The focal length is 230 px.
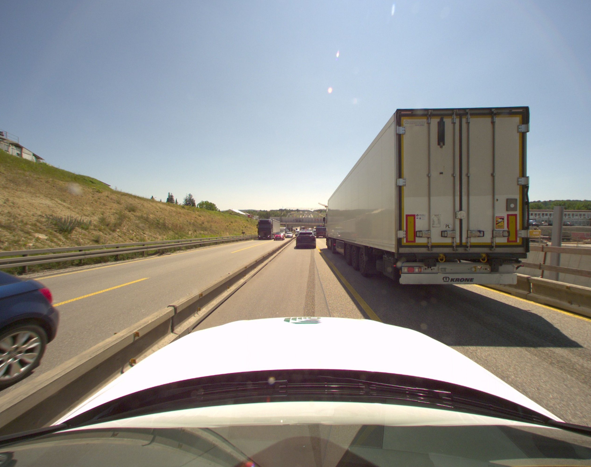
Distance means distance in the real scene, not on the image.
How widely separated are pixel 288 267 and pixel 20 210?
56.3ft

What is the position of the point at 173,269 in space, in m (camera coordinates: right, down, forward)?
(-5.01, 1.47, 9.53)

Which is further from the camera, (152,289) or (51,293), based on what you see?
(152,289)

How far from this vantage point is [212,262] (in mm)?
11481

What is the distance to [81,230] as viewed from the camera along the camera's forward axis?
52.6ft

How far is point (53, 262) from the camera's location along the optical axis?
2.91 meters

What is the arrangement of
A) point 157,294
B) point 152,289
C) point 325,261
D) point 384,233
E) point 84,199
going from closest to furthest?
point 384,233, point 157,294, point 152,289, point 325,261, point 84,199

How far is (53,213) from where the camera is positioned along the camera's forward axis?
15.8m

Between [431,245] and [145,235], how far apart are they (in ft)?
78.8

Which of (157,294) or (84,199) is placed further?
(84,199)

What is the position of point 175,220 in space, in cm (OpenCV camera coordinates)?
(-1609, -170, 3101)

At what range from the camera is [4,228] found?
478 inches

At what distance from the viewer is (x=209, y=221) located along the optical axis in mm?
42026

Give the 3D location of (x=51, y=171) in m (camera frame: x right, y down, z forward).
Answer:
(-22.01, -5.54, 21.02)

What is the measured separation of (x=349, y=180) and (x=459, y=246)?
5.76 m

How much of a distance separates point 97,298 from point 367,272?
635cm

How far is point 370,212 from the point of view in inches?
250

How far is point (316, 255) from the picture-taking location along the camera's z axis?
46.8ft

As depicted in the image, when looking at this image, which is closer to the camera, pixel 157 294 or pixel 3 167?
pixel 157 294

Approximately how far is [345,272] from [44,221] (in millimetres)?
18728

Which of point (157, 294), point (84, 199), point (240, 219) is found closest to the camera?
point (157, 294)

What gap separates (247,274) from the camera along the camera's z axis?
7.39 m

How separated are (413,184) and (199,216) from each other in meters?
43.1
